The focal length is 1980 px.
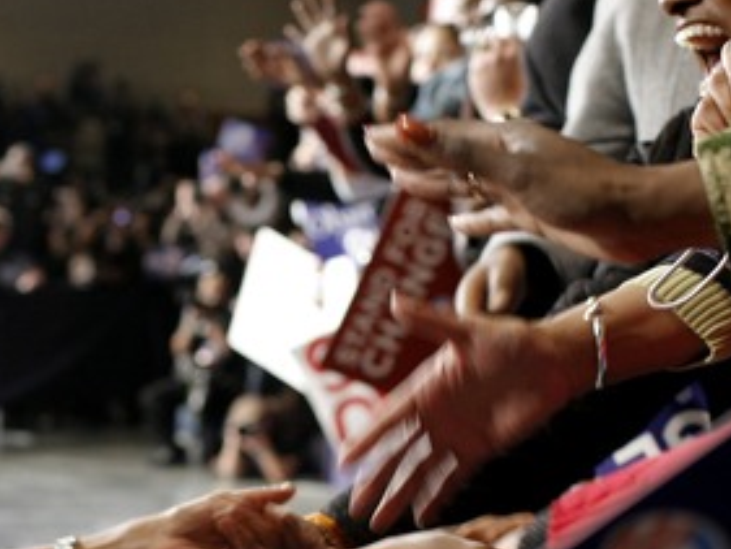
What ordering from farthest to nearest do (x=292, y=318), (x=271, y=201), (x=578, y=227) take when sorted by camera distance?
1. (x=271, y=201)
2. (x=292, y=318)
3. (x=578, y=227)

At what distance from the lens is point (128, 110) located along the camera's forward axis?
15.3 m

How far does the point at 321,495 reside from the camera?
911 cm

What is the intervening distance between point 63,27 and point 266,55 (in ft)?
40.8

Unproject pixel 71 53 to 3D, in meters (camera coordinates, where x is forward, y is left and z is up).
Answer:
(16.48, 2.45, 1.84)

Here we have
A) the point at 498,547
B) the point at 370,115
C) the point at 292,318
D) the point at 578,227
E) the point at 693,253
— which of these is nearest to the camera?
the point at 578,227

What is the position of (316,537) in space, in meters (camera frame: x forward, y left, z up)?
(1.54, 0.04, -0.20)

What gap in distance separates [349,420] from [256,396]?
22.9 ft

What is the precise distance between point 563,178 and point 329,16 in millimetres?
3567

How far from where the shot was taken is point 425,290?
7.91 ft

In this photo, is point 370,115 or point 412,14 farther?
point 412,14

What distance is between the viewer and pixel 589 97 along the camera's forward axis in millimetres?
2348

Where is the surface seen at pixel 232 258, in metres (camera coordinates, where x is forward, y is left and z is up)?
(10.81, 0.72, 0.09)

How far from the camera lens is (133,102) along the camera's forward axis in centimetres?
1590

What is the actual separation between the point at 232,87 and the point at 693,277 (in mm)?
15086

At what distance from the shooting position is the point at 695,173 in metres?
1.04

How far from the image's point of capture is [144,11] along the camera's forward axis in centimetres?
1655

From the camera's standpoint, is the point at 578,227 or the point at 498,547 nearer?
the point at 578,227

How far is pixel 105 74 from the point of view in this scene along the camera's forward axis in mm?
16401

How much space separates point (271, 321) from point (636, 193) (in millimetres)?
1828

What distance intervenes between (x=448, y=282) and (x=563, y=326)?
1.25 meters

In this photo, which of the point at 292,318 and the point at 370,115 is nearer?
the point at 292,318

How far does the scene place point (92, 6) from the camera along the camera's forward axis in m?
16.6
